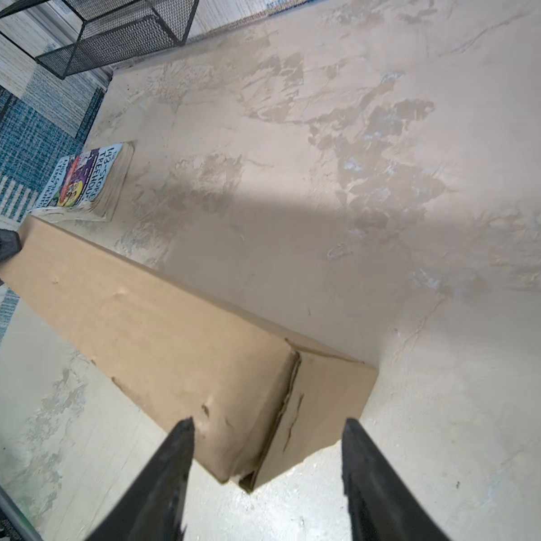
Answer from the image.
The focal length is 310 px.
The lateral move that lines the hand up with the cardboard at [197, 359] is 0.028 m left.
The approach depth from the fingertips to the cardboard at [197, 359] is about 0.037 m.
